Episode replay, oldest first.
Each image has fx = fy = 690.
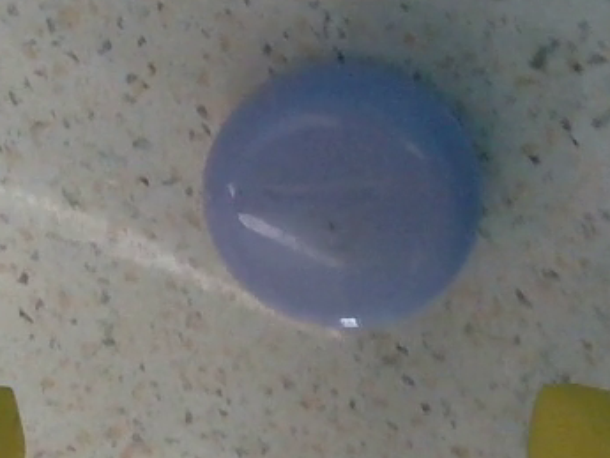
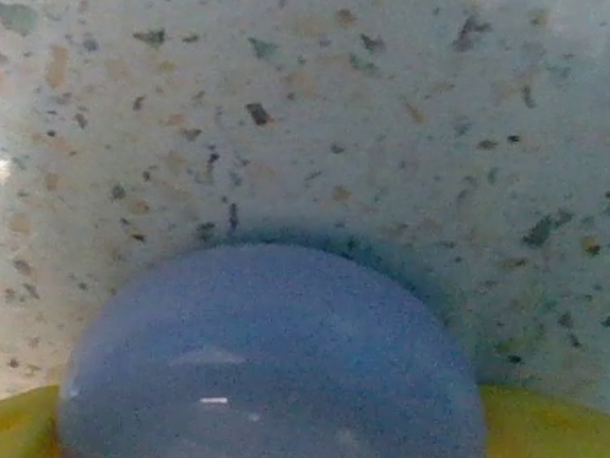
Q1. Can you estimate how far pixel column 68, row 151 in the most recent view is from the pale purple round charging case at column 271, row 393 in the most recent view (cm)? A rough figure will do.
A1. 4 cm.

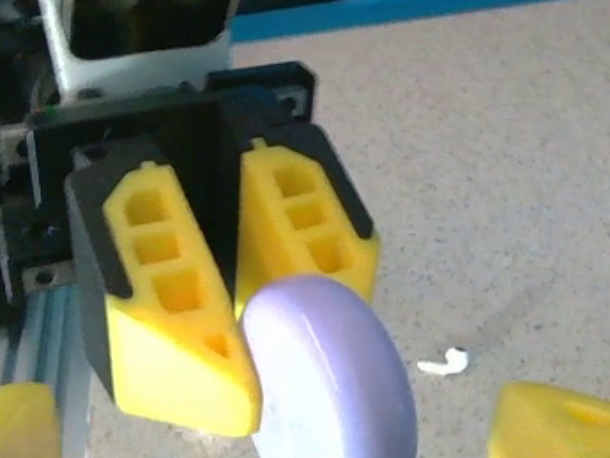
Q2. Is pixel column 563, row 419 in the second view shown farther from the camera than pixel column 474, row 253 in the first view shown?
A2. No.

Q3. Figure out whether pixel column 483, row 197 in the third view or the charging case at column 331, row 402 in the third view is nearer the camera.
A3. The charging case at column 331, row 402 in the third view.

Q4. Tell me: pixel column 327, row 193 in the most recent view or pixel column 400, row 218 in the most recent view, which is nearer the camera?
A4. Pixel column 327, row 193 in the most recent view.

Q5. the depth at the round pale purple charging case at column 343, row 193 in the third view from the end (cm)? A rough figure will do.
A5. 12 cm.

